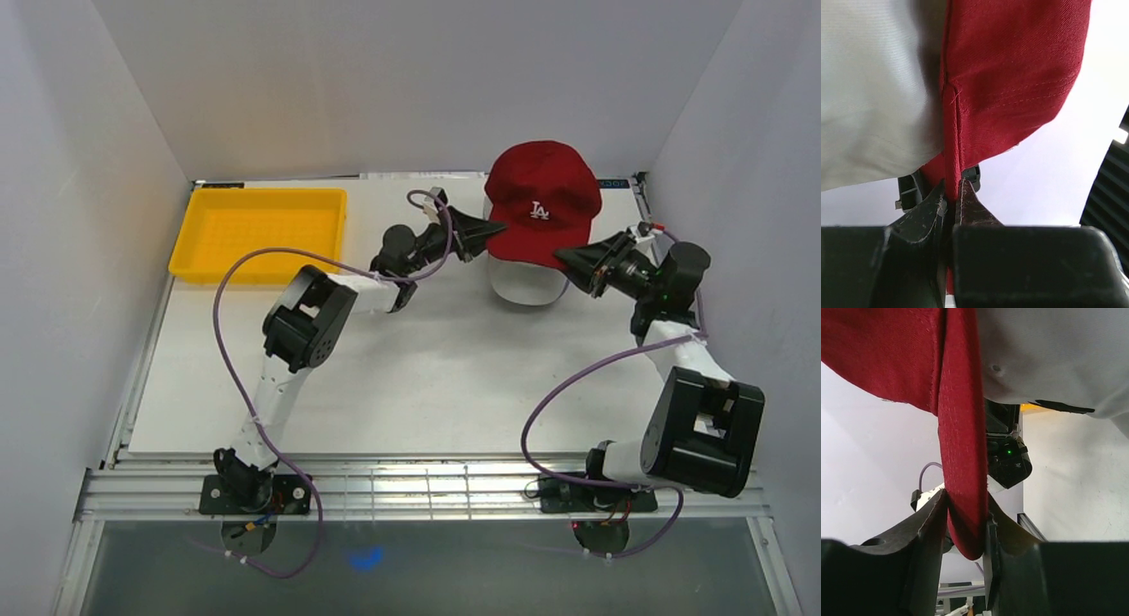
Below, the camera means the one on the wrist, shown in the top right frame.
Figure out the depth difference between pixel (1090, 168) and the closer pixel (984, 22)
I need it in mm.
Close to 809mm.

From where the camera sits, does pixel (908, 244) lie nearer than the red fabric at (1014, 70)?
Yes

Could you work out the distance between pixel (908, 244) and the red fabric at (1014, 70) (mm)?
roughly 112mm

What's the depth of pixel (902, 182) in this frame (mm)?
I'd estimate 309mm.

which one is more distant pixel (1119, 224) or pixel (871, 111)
It would be pixel (1119, 224).

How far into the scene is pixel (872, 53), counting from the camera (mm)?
80mm or so.

